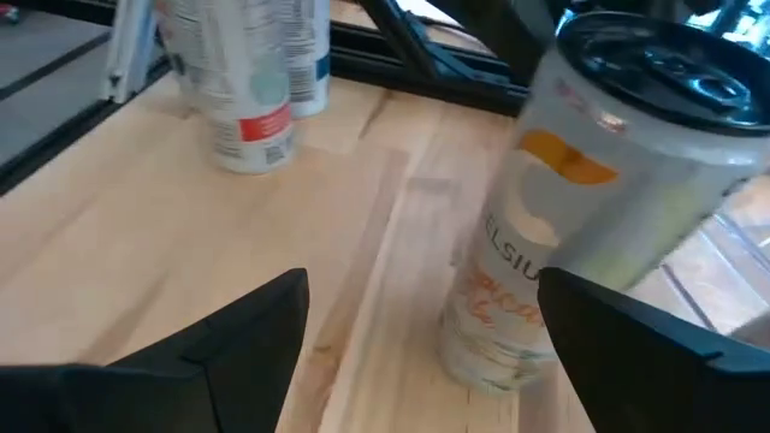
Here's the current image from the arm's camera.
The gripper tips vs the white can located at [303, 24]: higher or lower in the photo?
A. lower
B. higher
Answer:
A.
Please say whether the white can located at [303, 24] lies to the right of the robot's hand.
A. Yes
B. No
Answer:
B.
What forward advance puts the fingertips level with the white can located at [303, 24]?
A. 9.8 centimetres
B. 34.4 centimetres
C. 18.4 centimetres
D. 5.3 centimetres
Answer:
C.
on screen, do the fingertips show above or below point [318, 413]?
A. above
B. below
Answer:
A.
